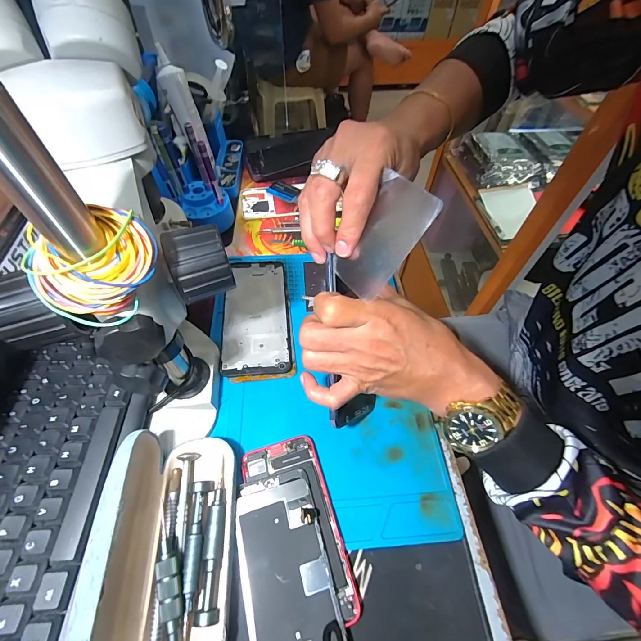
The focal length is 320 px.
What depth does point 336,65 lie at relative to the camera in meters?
1.52

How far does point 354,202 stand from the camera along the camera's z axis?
0.23m

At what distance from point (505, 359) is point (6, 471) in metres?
0.55

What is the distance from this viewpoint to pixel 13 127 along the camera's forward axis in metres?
0.13

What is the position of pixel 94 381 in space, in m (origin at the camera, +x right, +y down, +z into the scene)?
(-0.198, 0.054, 0.285)

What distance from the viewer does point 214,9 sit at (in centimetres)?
49.8

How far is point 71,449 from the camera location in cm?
25.1

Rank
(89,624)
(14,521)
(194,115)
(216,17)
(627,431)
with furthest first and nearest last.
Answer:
(216,17), (194,115), (627,431), (14,521), (89,624)

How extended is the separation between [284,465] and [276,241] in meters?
0.30

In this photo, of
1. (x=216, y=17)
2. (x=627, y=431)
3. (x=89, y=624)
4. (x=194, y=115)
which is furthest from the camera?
(x=216, y=17)

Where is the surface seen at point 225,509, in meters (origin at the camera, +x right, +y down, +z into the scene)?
(-0.076, 0.150, 0.259)

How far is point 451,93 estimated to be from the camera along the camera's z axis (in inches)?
12.18

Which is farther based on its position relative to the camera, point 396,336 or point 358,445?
point 358,445

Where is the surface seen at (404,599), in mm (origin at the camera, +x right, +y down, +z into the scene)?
(64, 212, 246)

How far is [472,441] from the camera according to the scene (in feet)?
0.80

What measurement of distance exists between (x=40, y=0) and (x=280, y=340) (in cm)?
30.5

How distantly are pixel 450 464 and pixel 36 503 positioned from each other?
13.03 inches

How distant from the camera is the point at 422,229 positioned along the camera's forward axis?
0.727 feet

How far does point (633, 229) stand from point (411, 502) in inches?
10.85

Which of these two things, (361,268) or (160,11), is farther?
(160,11)

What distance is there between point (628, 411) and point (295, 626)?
0.994 feet

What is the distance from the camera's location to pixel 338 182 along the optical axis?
22.9cm
